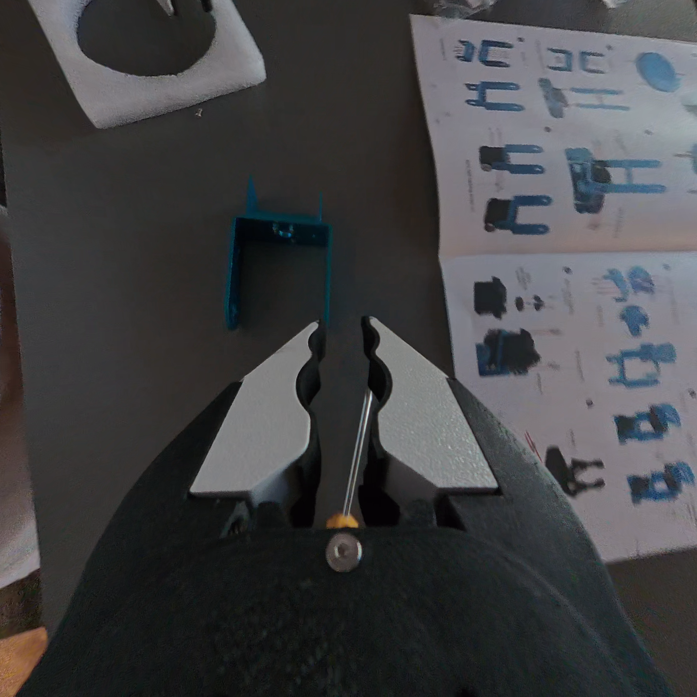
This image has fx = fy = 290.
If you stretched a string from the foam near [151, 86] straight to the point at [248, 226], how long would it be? 11.3 cm
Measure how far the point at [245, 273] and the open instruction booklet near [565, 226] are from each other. 22.7 cm
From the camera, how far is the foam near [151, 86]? 18.3 cm
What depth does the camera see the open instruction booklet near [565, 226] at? 21.1 cm
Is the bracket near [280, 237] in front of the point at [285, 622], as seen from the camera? no
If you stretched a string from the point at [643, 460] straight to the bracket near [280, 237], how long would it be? 28.4 cm
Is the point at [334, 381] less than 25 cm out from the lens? yes
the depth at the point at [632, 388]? 20.6 cm
